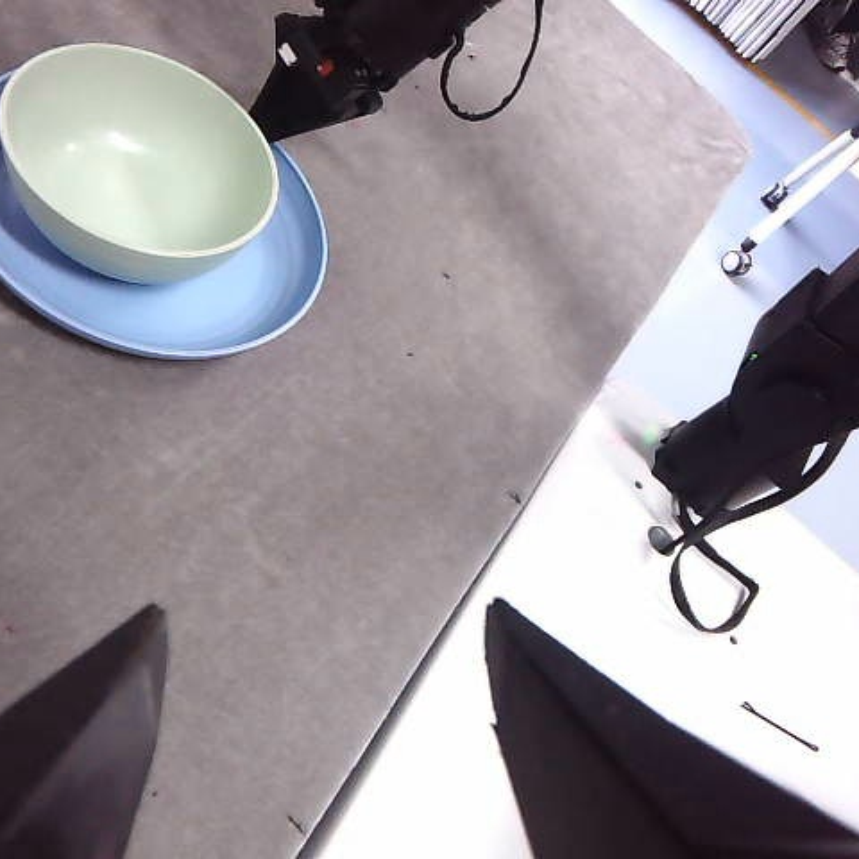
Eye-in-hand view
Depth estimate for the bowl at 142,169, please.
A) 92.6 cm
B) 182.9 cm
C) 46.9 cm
C
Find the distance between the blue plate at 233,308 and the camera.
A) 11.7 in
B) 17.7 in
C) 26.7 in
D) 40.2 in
B
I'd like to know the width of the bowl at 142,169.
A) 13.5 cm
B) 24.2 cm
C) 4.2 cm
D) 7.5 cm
A
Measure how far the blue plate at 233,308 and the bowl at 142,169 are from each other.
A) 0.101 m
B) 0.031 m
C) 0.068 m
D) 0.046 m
A
